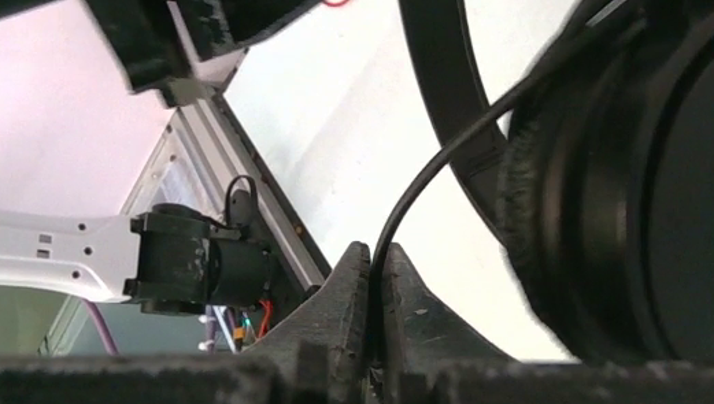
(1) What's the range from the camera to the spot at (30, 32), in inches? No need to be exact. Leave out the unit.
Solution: 25
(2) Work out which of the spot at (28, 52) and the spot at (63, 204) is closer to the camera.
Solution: spot at (28, 52)
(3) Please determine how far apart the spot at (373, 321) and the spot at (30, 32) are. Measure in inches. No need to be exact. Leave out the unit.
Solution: 26
